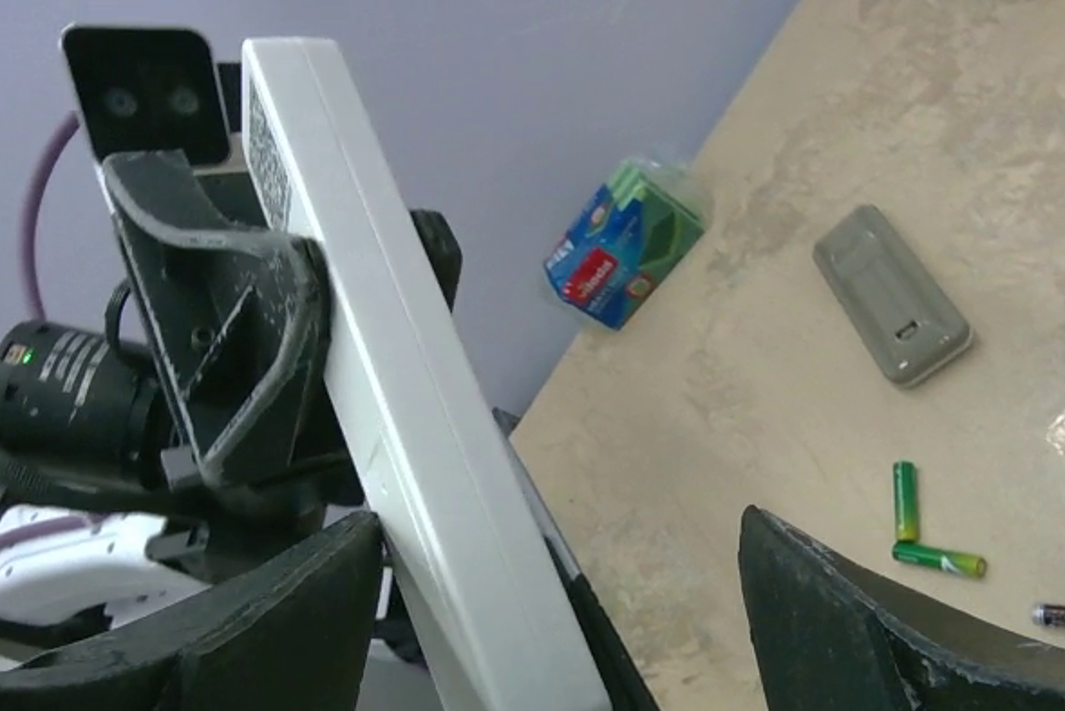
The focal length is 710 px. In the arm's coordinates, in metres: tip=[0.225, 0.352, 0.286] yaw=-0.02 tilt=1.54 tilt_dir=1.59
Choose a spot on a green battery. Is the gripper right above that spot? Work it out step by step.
Green battery: at (942, 559)
Where the gripper would land: (559, 525)
Gap right in the picture ≈ -0.022 m (as if seen from straight overhead; perspective puts the point's pixel right of the landing spot)
Gap up in the picture ≈ 0.085 m (as if seen from straight overhead; perspective puts the point's pixel below the landing spot)
Picture right, in the arm's axes = (cos(yaw), sin(yaw)) = (cos(-0.02), sin(-0.02)) = (1.000, -0.020)
Picture up, in the arm's axes = (-sin(yaw), cos(yaw)) = (0.020, 1.000)
Move = gap right × picture right + gap up × picture up = -0.022 × (1.000, -0.020) + 0.085 × (0.020, 1.000) = (-0.020, 0.085) m
New position = tip + move = (0.225, 0.352) + (-0.020, 0.085) = (0.205, 0.437) m
Length of the move = √((-0.020)² + 0.085²) = 0.087 m
Lined up (within 0.02 m)? 0.087 ≥ 0.02, so no
